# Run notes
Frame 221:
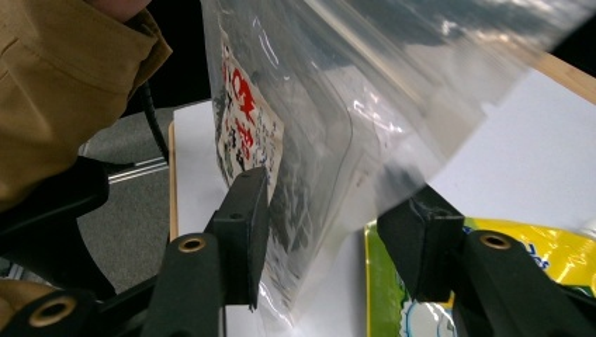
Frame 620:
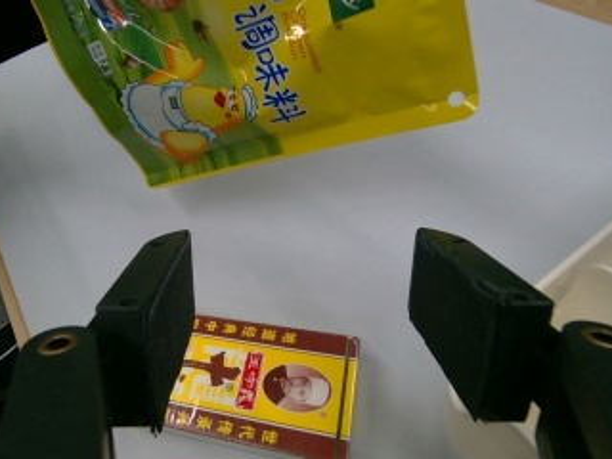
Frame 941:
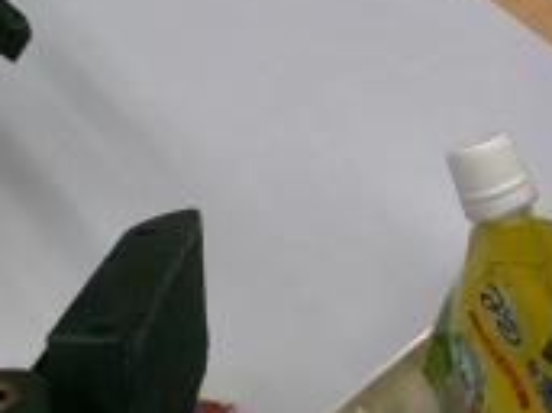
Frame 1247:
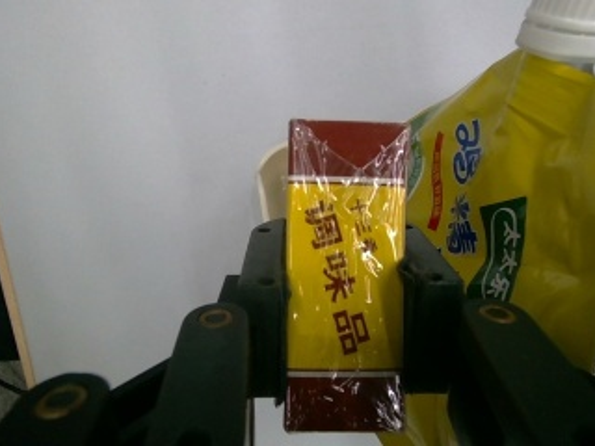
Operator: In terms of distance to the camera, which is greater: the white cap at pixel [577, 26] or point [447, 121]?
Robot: Point [447, 121]
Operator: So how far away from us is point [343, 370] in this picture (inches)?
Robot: 3.3 inches
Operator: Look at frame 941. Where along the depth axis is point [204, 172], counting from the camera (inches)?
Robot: 17.4 inches
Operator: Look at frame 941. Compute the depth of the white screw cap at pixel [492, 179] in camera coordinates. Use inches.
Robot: 7.5 inches
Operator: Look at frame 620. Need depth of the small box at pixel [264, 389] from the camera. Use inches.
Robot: 7.9 inches
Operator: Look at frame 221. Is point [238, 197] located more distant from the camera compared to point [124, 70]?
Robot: No
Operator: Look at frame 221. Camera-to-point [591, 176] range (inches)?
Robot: 11.8 inches
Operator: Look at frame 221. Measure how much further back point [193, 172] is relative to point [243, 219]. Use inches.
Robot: 11.5 inches
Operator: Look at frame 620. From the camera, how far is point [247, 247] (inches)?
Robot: 10.9 inches
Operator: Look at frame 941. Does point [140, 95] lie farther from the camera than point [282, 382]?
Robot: Yes
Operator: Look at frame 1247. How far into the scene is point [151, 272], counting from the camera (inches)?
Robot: 10.5 inches
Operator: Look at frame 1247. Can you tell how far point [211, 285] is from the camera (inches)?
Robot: 10.7 inches
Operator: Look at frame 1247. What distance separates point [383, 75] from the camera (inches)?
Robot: 11.5 inches
